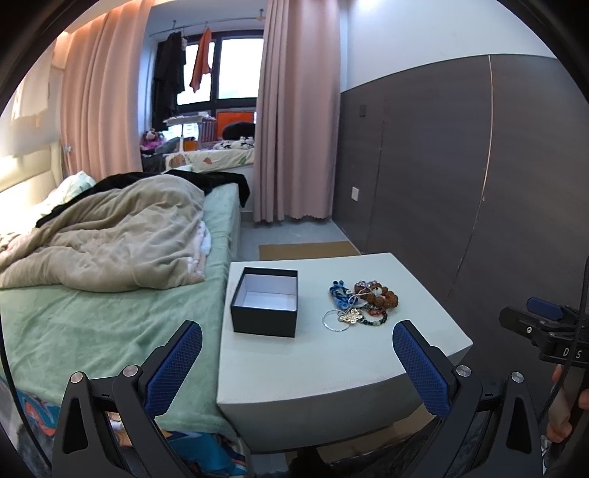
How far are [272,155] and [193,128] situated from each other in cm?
126.1

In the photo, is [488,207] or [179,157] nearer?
[488,207]

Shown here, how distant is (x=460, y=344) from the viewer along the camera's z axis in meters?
0.313

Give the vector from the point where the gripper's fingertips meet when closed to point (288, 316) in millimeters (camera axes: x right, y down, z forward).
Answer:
(-12, 56, 203)

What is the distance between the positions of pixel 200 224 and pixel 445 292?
38.09 inches

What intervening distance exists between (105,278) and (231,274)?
0.309m

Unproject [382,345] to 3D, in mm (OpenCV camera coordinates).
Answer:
(143, 150, 340)

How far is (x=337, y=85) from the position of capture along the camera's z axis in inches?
56.53

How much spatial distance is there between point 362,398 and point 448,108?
3.285 ft

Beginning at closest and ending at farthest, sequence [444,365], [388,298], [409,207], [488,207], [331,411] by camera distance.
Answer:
[444,365] < [331,411] < [388,298] < [488,207] < [409,207]

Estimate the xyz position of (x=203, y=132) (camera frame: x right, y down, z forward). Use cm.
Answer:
(-104.3, -137.6, 211.5)

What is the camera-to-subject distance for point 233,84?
81.70 inches

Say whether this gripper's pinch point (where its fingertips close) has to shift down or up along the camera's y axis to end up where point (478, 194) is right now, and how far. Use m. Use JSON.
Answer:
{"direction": "up", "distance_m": 0.246}

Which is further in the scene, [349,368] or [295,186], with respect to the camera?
[295,186]

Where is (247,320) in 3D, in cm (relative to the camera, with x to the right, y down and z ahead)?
(-7.7, 10.2, 34.0)

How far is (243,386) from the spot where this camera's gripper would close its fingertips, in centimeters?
21.0

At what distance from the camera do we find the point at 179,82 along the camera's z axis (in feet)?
4.999

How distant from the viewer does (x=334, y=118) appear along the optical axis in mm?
1583

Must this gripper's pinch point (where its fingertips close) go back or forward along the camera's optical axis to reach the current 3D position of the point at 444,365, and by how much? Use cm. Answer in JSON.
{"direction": "back", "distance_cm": 6.4}

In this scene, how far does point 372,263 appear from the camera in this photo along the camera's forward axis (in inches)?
22.56

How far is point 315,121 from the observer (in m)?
1.567

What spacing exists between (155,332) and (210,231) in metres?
0.461

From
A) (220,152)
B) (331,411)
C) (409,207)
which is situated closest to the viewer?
(331,411)

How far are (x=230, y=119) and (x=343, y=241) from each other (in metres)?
1.843

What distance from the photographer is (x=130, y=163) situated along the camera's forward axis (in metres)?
1.419

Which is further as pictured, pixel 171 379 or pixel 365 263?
pixel 365 263

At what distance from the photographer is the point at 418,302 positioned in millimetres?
428
